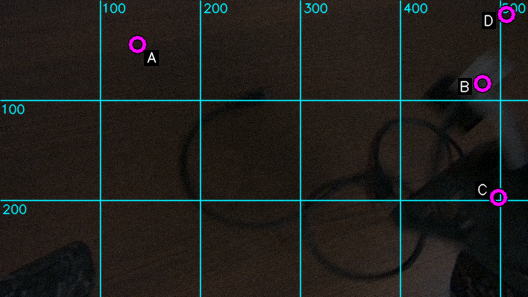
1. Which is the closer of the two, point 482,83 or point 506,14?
point 482,83
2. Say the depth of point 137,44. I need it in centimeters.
46.5 cm
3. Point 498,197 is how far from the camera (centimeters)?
22.9 cm
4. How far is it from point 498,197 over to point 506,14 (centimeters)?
49.0 cm
